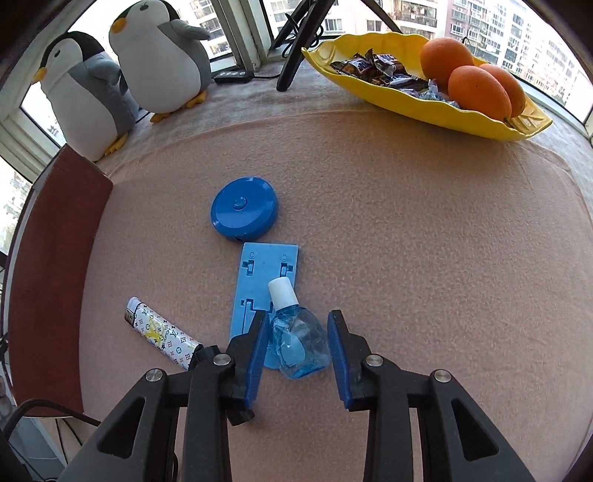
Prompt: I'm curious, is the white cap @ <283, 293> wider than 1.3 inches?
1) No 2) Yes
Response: 1)

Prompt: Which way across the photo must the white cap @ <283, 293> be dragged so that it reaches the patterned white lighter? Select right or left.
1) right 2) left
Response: 2)

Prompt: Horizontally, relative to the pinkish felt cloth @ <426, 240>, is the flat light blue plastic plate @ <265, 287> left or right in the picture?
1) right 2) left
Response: 2)

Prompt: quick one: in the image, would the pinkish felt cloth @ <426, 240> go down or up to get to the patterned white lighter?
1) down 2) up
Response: 1)

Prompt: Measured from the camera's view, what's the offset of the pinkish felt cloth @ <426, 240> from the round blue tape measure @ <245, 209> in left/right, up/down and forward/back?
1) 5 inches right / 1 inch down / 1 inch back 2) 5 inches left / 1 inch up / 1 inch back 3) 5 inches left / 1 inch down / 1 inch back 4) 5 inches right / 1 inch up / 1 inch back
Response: 1)

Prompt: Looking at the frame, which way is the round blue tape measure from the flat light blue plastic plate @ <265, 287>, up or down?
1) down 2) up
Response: 2)

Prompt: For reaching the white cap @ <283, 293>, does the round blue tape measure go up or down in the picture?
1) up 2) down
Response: 2)

